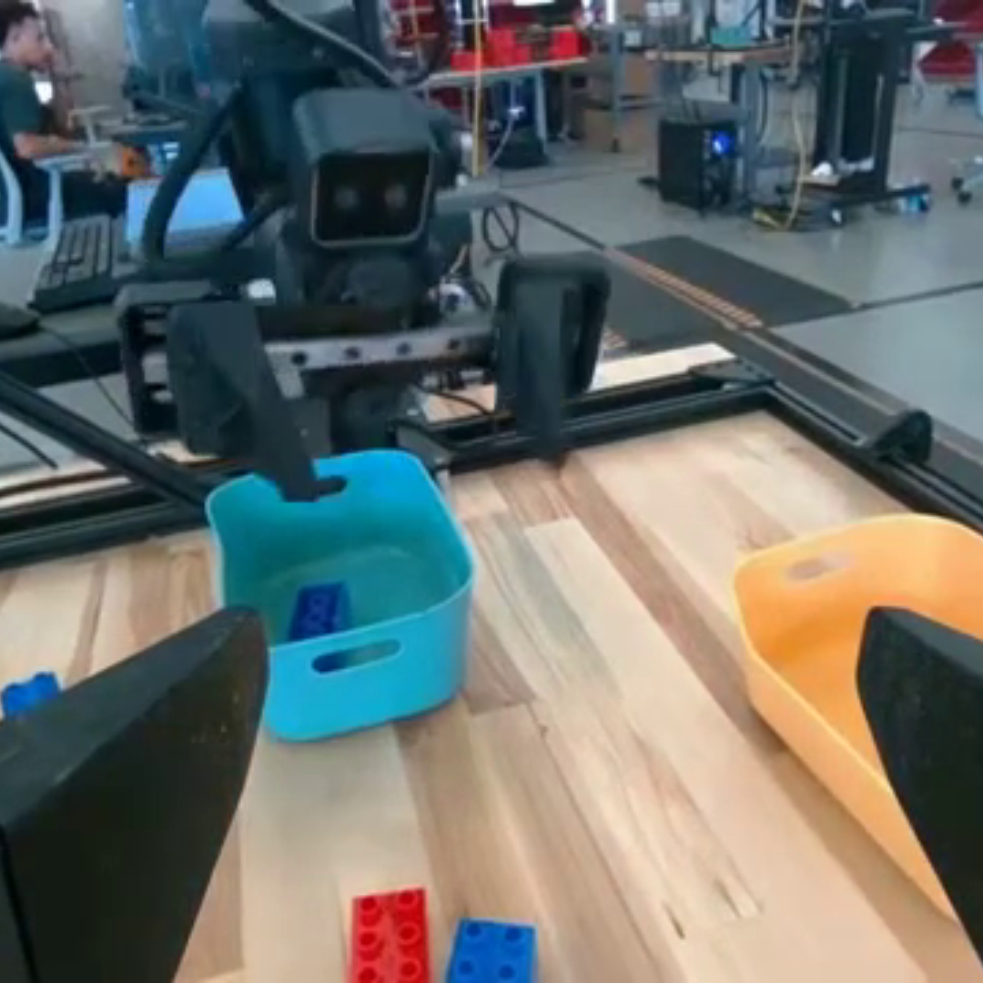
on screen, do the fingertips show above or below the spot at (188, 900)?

above

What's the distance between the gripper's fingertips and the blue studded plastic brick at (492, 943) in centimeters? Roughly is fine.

30

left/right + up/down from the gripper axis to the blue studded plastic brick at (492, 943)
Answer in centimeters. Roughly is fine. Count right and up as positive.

[-1, -24]

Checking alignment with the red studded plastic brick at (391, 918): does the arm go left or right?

left

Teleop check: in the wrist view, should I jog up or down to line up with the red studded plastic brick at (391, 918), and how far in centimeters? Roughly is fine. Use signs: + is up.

-24

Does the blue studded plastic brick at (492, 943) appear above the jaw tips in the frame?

no

